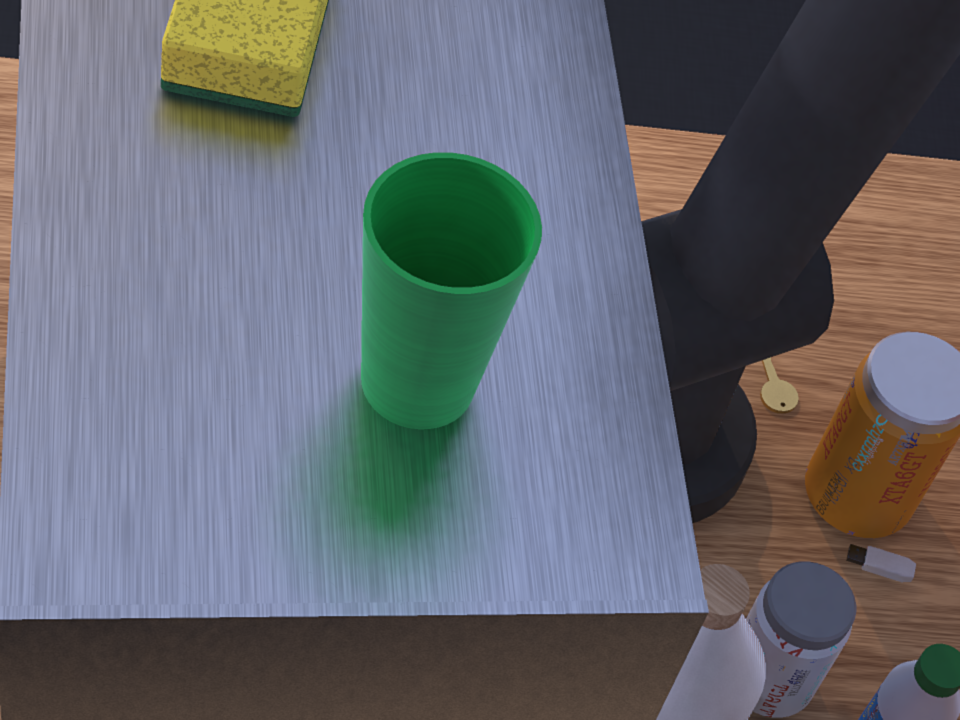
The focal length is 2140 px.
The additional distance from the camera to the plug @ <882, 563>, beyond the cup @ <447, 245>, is 0.56 meters.
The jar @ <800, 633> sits 1.32 meters from the camera.
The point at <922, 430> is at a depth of 1.39 meters.
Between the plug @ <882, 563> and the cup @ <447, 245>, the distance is 0.66 meters.
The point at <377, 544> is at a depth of 0.90 meters.
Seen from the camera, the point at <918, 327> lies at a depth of 1.62 meters.
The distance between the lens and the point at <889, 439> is 1.40 meters.
